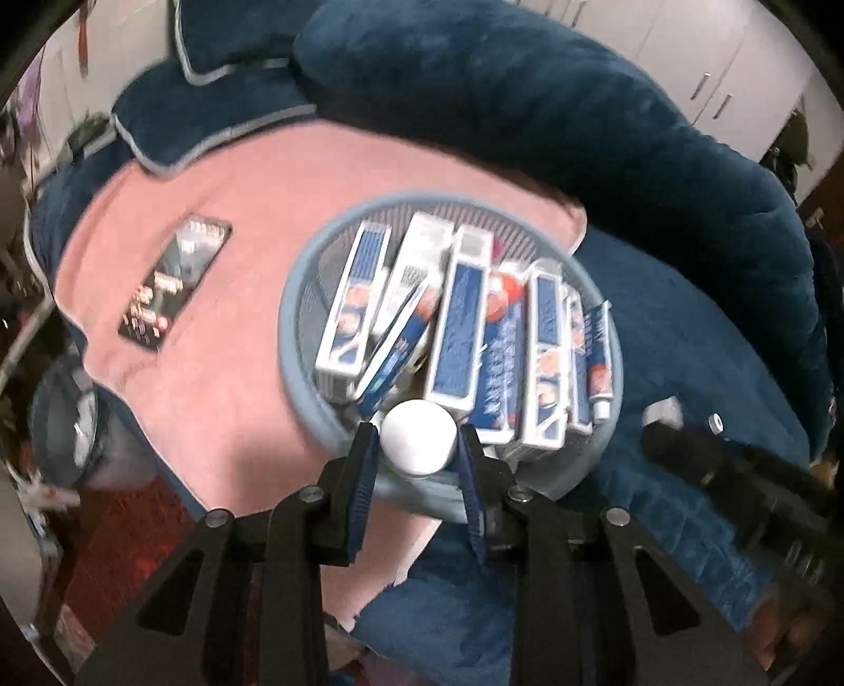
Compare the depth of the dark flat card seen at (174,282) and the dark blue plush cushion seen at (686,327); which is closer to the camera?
The dark flat card
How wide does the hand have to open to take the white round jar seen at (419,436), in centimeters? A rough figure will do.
Approx. 3 centimeters
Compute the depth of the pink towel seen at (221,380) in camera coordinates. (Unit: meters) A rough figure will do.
Approx. 0.22 meters
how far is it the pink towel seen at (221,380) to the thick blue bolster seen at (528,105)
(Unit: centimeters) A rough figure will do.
Approx. 47 centimeters
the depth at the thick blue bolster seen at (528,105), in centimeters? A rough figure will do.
Approx. 33 centimeters
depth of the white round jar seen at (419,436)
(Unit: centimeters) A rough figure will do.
Approx. 11 centimeters
